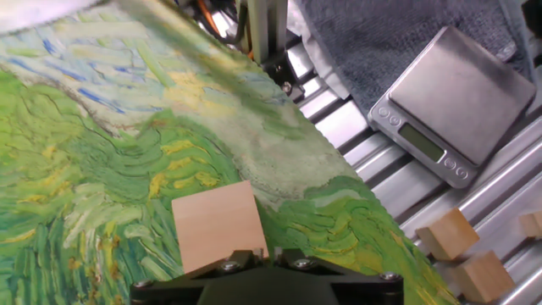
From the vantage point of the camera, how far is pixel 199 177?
0.344 meters

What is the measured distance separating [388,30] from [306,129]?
5.06 inches

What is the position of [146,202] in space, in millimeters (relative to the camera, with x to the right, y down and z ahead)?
(-112, 47, 339)

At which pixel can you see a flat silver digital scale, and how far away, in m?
(448, 101), 0.350 m

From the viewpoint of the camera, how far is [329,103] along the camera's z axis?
0.372 meters

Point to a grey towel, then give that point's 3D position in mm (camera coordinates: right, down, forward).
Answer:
(372, 42), at (97, -103, 374)

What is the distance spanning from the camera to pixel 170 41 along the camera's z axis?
1.204ft

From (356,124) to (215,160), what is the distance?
0.137 m

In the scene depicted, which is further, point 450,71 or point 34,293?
point 450,71

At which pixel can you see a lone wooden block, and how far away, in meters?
(219, 224), 0.279 meters

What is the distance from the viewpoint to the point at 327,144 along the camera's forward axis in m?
0.346

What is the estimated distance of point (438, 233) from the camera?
311mm

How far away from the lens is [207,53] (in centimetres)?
34.9

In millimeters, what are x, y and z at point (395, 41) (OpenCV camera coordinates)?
(120, -105, 374)

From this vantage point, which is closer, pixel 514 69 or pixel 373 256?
pixel 373 256

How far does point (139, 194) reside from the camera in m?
0.340

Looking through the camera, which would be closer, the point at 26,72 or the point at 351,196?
the point at 351,196

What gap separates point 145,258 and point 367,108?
0.242 meters

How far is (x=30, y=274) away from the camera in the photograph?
0.322 metres

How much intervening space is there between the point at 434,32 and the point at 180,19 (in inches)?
9.69
